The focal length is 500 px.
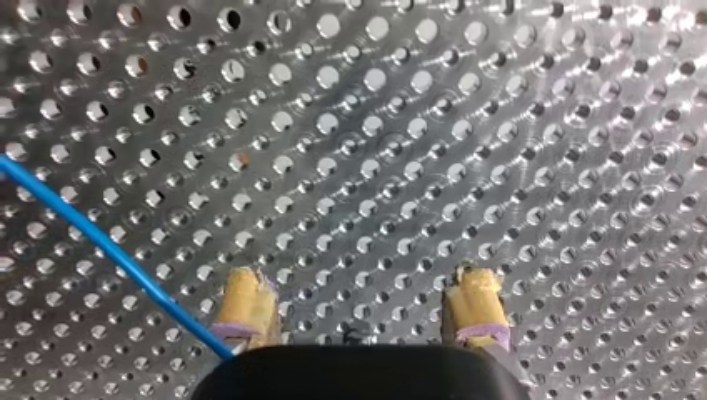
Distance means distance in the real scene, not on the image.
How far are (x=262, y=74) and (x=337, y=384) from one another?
16.0 centimetres

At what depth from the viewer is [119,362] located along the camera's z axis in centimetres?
27.7

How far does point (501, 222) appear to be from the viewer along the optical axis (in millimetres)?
240

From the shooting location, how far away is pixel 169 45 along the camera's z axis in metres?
0.207

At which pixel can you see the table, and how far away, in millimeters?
[499,124], 219 millimeters

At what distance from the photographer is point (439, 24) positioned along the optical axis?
0.664 ft

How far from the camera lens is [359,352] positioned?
87mm

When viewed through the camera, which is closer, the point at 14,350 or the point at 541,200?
the point at 541,200

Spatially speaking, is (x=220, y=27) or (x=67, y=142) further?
(x=67, y=142)

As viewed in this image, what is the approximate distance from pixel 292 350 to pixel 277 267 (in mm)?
166

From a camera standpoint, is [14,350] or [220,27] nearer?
[220,27]

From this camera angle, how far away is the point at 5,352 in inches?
10.83

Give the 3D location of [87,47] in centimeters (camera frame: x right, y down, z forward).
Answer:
(-11.0, -6.9, 20.7)

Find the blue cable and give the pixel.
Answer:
[99, 242]

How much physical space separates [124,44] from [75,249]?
0.105 meters

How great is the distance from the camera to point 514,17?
20.1 centimetres

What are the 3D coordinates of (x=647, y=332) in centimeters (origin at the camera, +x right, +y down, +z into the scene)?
(15.5, 6.3, 26.7)

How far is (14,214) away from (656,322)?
32.7cm

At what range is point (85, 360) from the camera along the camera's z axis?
0.909 ft
